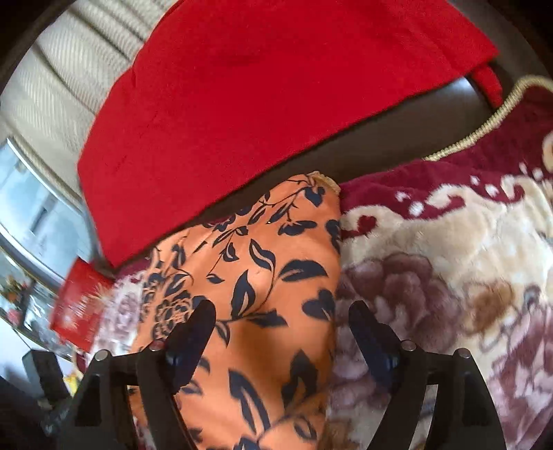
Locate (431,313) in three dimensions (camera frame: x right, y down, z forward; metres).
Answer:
(0.113, 0.054, 0.122)

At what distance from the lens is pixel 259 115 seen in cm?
23.2

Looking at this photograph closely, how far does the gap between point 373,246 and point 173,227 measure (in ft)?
1.212

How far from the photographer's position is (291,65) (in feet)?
0.616

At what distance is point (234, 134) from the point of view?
256 mm

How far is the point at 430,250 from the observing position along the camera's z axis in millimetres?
145

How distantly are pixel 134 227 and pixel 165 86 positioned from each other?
0.358 m

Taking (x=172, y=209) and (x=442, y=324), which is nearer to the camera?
(x=442, y=324)

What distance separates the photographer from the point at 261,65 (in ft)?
0.651

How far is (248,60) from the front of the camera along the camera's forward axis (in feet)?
0.652

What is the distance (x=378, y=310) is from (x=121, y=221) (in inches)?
24.90

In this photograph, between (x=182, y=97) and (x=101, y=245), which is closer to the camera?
(x=182, y=97)

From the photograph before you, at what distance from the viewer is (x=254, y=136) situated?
0.248m

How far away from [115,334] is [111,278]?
1.153ft

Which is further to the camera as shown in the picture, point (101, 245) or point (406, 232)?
point (101, 245)

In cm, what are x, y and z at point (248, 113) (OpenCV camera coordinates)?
(-4.0, -16.4, 23.6)

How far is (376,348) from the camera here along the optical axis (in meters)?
0.073

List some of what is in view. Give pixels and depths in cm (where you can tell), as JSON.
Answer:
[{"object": "blanket", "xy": [449, 263], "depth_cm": 12.9}, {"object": "red box", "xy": [80, 308]}]
